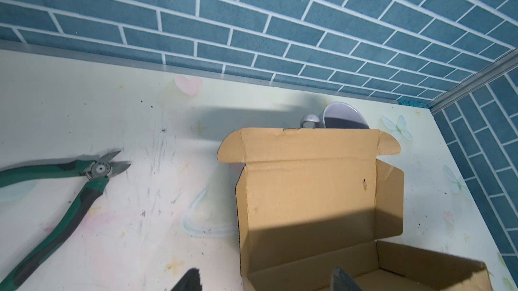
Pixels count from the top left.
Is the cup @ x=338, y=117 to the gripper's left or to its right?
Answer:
right
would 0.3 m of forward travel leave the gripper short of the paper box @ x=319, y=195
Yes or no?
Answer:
no
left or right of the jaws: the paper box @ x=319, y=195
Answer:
right
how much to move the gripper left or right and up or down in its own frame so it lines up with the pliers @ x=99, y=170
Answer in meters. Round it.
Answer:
left by 0.24 m, then down by 0.06 m
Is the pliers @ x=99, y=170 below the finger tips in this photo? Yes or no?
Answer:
no
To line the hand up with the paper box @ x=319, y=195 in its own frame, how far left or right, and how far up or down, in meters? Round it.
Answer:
right by 0.09 m, then down by 0.11 m
